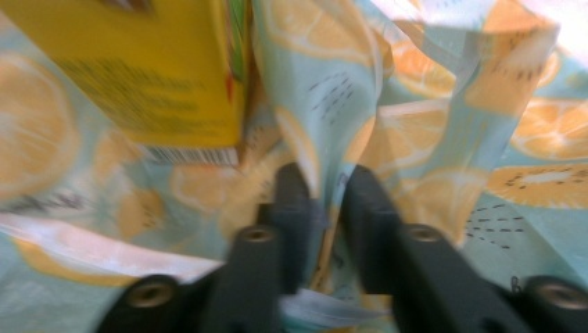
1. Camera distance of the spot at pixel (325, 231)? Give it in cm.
8.8 centimetres.
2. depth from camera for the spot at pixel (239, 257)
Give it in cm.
6.1 centimetres.
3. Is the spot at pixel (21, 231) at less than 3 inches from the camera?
No.
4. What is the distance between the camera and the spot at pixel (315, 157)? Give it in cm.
8.7 centimetres.
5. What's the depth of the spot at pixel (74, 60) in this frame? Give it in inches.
3.0 inches.
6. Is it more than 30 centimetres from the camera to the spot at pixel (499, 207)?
No.
